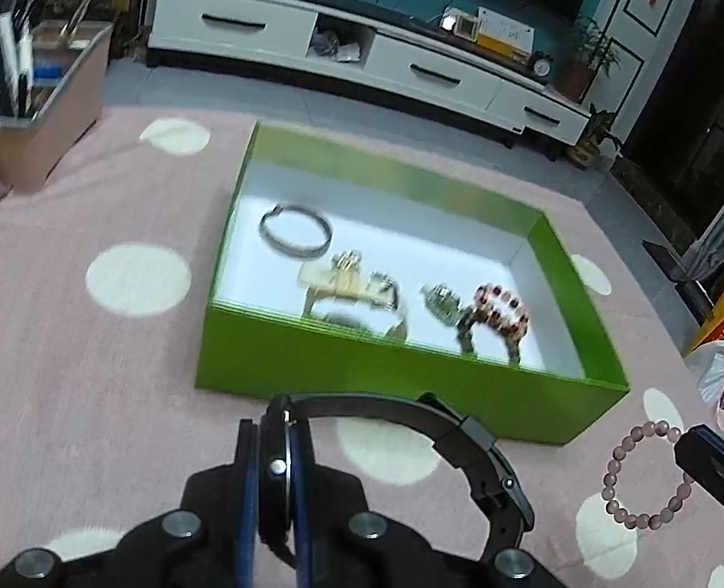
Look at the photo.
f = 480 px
Which lies at a shorter distance from the camera: the spot at (582, 223) or the spot at (283, 575)?
the spot at (283, 575)
Which lies at a shorter distance from the camera: the spot at (651, 186) or the spot at (87, 552)?
the spot at (87, 552)
Which lies at a shorter distance from the camera: the spot at (169, 581) or the spot at (262, 439)?
the spot at (169, 581)
Less than 100 mm from the camera: is that where the spot at (20, 199) is? Answer yes or no.
no
Estimate, in the real 3D scene, the distance from the spot at (169, 581) to the spot at (262, 439). Use mm. Roughly is fine.
44 mm
